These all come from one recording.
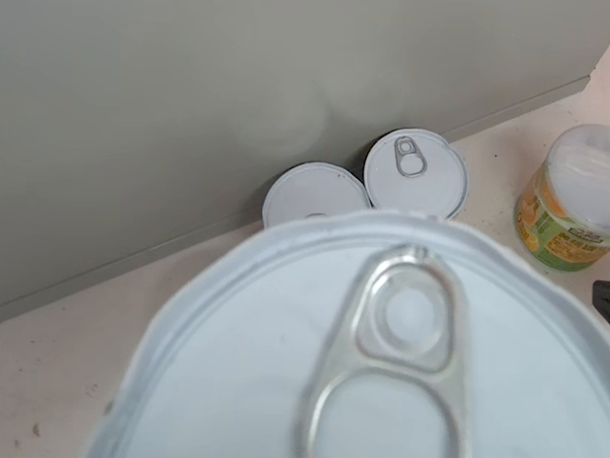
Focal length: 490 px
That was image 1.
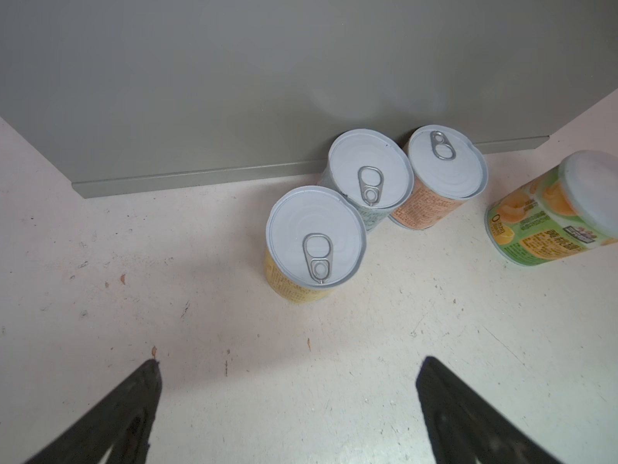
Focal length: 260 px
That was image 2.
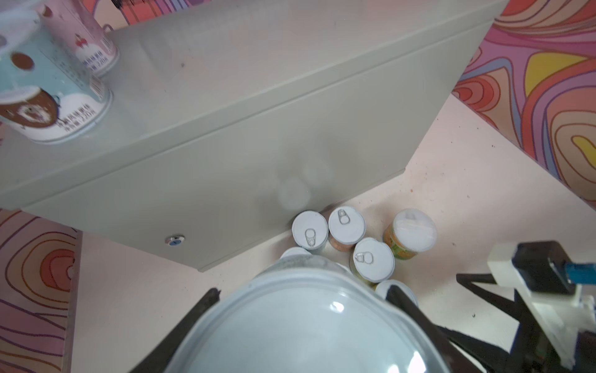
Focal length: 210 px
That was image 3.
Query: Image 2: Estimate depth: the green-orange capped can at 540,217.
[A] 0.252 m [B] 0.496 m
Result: [A] 0.252 m
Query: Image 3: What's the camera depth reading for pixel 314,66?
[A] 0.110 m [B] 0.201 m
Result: [B] 0.201 m
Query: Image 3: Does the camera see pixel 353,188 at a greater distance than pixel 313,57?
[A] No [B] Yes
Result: [B] Yes
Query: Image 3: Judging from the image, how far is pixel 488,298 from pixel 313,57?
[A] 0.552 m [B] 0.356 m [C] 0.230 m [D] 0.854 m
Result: [B] 0.356 m
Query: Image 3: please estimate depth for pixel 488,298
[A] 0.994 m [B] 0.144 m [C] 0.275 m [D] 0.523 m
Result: [C] 0.275 m
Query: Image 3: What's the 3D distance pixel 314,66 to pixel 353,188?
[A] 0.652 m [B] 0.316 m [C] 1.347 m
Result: [B] 0.316 m
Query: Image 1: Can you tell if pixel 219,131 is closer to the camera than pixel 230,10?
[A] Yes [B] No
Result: [B] No
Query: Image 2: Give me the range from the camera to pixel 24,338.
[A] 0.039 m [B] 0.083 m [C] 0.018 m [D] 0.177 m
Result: [D] 0.177 m
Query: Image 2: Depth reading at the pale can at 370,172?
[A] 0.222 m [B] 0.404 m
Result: [A] 0.222 m
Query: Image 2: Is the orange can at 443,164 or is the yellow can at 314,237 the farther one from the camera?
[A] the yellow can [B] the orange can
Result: [B] the orange can
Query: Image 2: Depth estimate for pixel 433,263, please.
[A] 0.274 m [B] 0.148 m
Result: [A] 0.274 m
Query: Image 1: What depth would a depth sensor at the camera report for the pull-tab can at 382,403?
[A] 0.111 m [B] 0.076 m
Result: [B] 0.076 m
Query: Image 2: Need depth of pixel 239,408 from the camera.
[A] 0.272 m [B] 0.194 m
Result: [B] 0.194 m
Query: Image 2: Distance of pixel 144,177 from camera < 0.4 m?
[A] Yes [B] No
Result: [A] Yes
